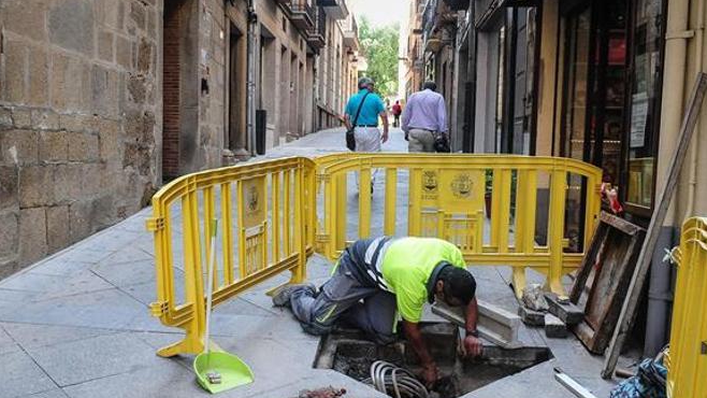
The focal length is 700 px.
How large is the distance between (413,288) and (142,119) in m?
5.21

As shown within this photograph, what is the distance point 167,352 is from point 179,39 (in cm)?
773

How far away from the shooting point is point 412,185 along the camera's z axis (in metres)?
5.60

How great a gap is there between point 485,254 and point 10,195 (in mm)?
3833

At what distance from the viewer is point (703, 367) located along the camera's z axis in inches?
91.9

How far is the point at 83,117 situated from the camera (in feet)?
22.2

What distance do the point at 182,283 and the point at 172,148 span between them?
18.3ft

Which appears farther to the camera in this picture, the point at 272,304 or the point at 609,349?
the point at 272,304

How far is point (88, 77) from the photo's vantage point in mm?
6864

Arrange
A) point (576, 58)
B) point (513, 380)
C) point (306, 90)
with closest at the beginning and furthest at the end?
point (513, 380) < point (576, 58) < point (306, 90)

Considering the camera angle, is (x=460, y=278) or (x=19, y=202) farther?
(x=19, y=202)

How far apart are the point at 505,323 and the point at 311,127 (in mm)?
25698

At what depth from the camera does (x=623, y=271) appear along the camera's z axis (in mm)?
4468

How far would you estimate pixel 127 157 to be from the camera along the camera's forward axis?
787 cm

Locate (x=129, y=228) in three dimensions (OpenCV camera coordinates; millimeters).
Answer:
(-2394, 315, 7407)

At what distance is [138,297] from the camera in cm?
520

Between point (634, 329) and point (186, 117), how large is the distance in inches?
312

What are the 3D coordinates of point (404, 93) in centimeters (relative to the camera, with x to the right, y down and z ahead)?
(448, -936, 6283)

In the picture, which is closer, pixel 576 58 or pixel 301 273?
pixel 301 273

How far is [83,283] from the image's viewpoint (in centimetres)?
551

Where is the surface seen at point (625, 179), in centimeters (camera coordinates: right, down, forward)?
(188, -14, 499)

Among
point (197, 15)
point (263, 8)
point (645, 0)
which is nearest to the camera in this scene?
point (645, 0)

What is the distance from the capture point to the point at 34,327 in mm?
4463
